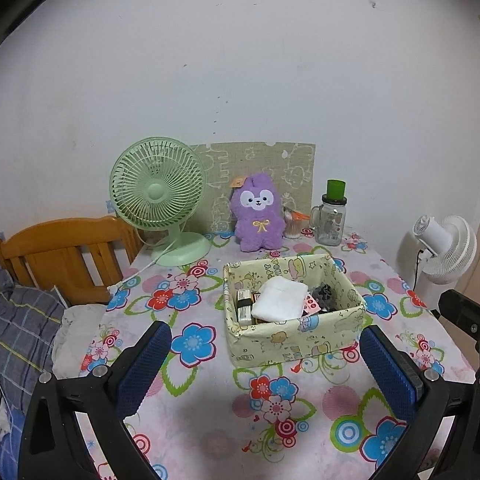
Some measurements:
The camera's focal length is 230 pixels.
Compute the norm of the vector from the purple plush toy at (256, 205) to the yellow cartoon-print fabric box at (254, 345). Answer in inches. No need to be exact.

16 inches

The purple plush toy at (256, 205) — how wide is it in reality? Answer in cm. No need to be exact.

13 centimeters

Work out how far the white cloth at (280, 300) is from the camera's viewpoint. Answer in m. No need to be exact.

0.33 meters

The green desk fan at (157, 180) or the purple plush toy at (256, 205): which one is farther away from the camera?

the purple plush toy

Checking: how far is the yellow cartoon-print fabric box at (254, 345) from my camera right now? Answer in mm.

277 millimeters

